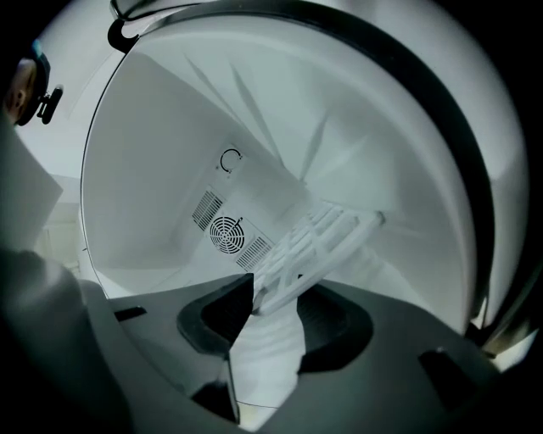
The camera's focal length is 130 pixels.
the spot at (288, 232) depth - 23.6 centimeters
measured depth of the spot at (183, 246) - 29.0 centimeters
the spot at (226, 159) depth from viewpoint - 22.9 centimeters
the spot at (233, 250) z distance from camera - 26.3 centimeters
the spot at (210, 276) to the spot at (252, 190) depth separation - 5.9 centimeters
